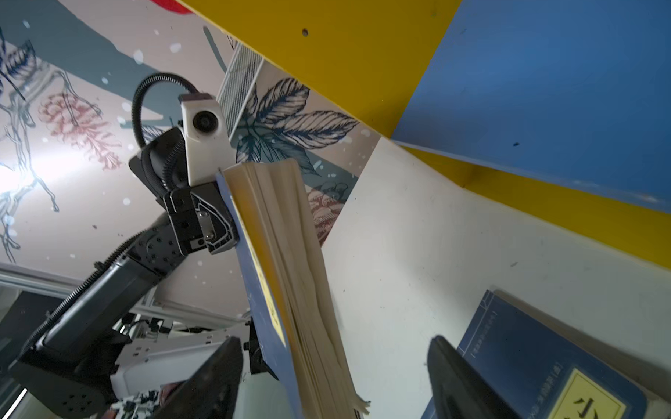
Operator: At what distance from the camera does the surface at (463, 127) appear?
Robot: 19.3 cm.
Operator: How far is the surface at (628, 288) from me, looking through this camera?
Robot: 18.8 cm.
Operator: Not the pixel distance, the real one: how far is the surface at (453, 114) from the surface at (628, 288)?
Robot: 18.0 cm.
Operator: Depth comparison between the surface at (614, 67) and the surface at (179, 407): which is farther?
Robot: The surface at (614, 67).
